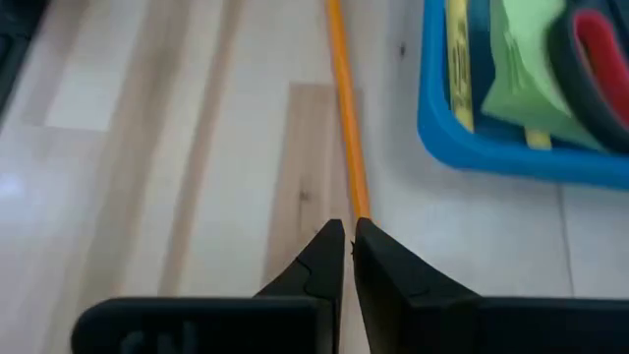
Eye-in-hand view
Q: Current distance from fingertips to the scissors at pixel (588,33)? Answer in a sentence.
A: That's about 137 mm.
